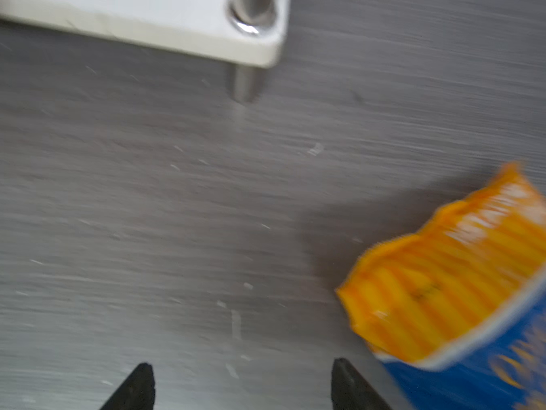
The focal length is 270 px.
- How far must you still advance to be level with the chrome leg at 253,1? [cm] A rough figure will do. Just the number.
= 11
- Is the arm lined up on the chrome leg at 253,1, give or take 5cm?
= No.
